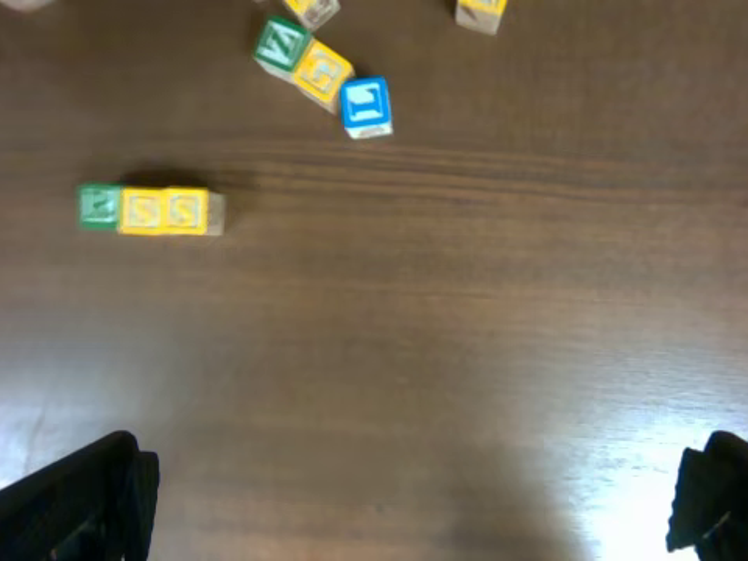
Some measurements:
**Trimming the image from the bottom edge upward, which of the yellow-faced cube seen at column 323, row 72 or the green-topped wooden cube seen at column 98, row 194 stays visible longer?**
The yellow-faced cube

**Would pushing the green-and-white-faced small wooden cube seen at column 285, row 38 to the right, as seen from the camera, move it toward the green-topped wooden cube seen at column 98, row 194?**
No

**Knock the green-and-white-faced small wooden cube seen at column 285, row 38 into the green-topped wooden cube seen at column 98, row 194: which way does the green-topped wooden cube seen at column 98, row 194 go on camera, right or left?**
Left

